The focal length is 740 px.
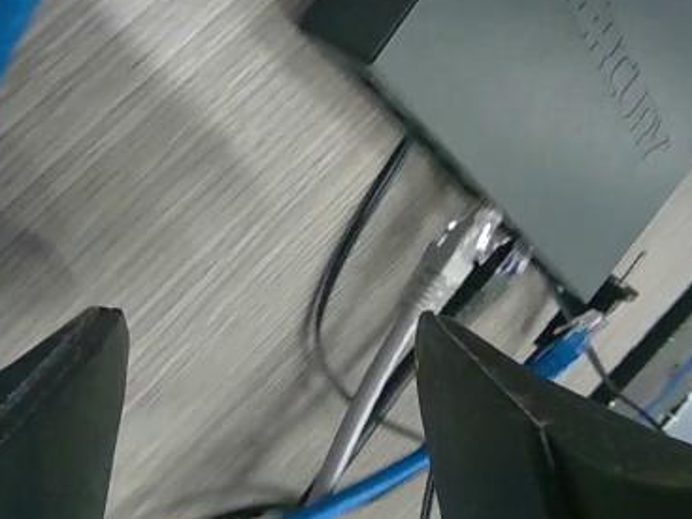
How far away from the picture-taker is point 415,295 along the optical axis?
214 mm

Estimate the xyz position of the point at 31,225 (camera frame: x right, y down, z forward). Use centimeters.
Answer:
(-6.1, -0.7, 14.0)

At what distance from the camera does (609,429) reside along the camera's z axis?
0.089 m

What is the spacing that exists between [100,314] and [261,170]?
54mm

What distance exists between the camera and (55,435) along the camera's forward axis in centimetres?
9.9

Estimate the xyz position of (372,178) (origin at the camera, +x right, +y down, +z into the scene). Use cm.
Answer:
(0.7, -2.2, 20.1)

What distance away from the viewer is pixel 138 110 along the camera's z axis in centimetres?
14.3

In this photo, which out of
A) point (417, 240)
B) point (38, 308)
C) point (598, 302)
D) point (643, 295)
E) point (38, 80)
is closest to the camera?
point (38, 80)

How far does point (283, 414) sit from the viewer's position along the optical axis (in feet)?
0.758

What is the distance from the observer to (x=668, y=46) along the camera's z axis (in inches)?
8.36

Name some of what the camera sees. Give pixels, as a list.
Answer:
- clear plug (457,248)

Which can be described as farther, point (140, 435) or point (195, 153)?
point (140, 435)

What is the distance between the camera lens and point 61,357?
110 mm

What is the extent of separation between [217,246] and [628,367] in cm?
33.6

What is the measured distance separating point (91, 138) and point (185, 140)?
21 mm

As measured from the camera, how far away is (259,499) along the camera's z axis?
0.248m

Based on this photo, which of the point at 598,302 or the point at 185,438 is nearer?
the point at 185,438

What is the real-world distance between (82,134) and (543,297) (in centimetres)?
22.0
